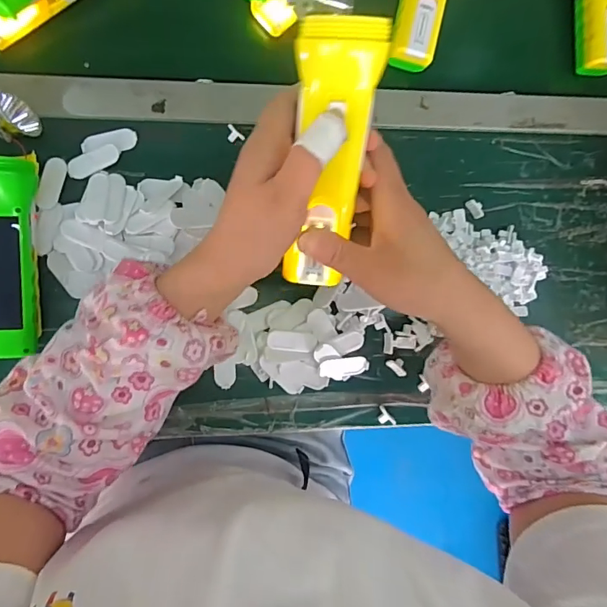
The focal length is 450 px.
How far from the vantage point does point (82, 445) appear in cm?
28.0

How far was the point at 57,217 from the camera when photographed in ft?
1.226

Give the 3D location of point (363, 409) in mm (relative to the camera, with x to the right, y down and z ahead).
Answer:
(54, 101, 456)

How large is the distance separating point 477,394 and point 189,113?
1.136 ft

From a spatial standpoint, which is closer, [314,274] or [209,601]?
[209,601]

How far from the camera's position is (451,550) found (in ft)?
2.400

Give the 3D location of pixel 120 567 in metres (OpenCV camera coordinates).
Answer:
(-0.101, 0.142, 0.238)

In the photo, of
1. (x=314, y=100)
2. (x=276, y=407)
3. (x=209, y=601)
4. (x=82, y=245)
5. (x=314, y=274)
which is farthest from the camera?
(x=276, y=407)

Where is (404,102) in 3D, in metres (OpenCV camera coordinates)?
(0.101, -0.211, 0.477)

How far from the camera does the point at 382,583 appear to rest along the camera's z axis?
26.1cm

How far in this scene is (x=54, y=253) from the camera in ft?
1.211

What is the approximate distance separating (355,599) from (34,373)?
0.232 m

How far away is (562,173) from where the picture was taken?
0.524m

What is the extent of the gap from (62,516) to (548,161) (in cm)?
55.8

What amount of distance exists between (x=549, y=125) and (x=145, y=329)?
48.2cm

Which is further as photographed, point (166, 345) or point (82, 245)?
point (82, 245)

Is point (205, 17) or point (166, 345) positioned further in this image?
point (205, 17)

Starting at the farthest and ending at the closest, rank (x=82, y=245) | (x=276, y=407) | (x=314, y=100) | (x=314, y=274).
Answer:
(x=276, y=407)
(x=82, y=245)
(x=314, y=274)
(x=314, y=100)

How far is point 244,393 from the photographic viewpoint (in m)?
0.425

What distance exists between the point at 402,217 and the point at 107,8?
1.263 ft

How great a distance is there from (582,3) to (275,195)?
0.488 m

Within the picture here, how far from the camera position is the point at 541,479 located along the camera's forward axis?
38.3cm

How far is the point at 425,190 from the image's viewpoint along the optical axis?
1.560ft
